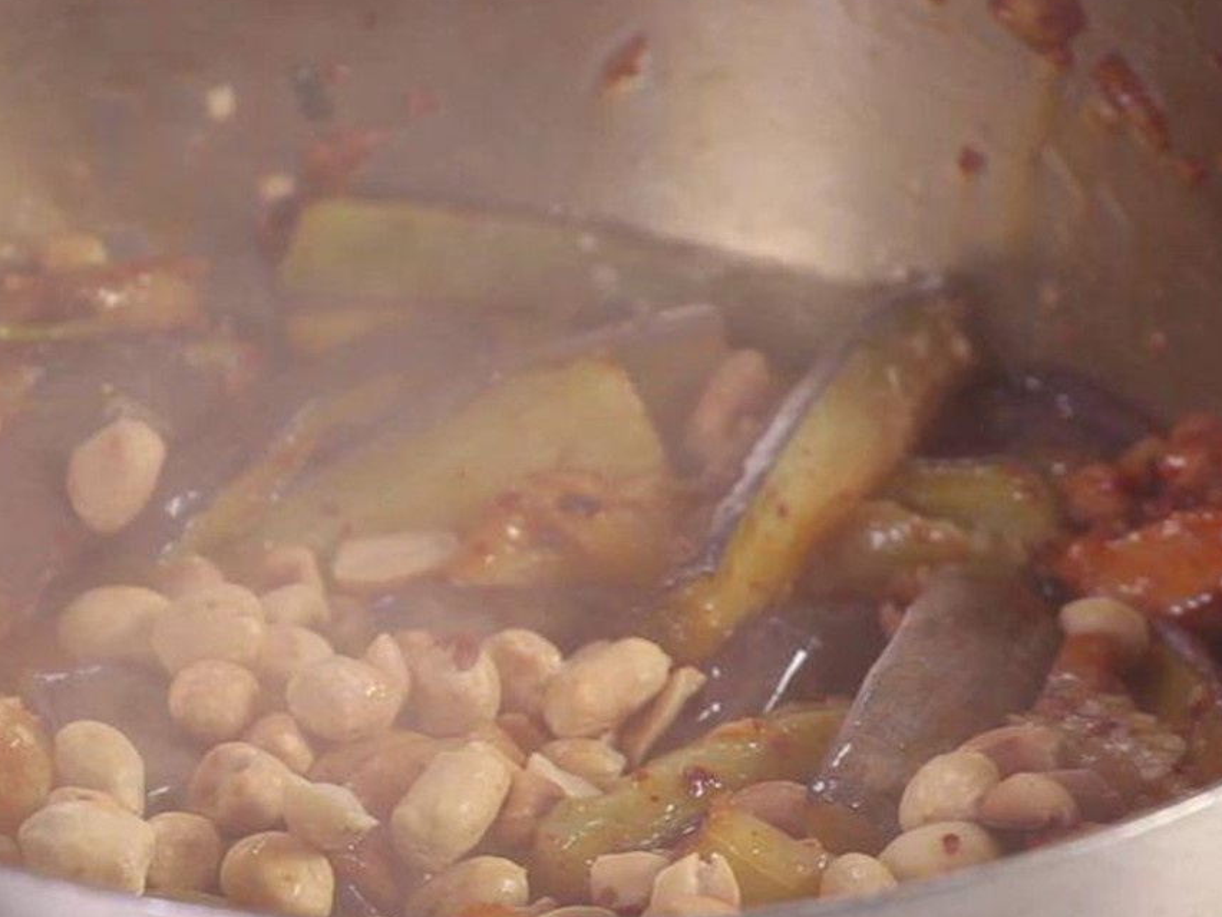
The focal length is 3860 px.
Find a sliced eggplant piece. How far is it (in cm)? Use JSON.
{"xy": [542, 269], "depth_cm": 47.0}
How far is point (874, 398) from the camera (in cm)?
44.3
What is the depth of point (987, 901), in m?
0.290
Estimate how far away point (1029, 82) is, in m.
0.451
